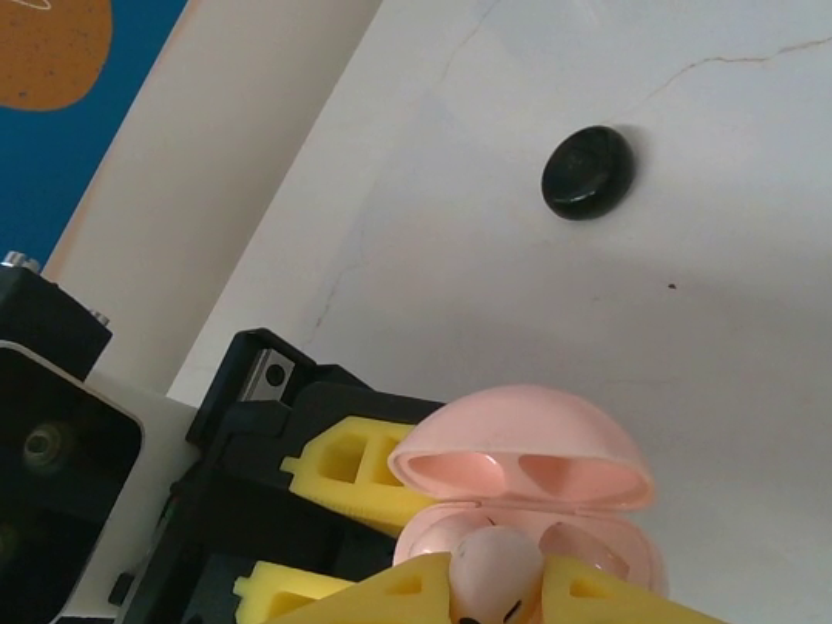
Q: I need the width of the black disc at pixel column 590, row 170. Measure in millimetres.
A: 48 millimetres
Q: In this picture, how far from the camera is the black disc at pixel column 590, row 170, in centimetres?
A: 29.3 centimetres
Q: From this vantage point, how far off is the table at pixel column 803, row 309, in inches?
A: 8.8 inches
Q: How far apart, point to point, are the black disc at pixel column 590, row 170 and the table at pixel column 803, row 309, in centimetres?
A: 12.2 centimetres
